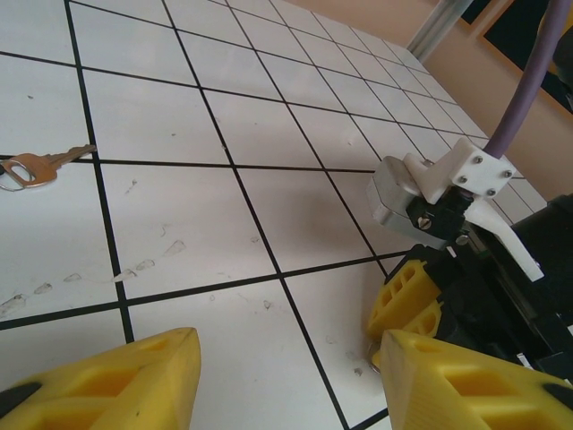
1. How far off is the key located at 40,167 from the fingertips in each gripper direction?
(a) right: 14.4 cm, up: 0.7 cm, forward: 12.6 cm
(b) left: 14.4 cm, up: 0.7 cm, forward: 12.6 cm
b
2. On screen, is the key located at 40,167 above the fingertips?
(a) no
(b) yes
b
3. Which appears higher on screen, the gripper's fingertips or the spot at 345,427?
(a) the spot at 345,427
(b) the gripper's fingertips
b
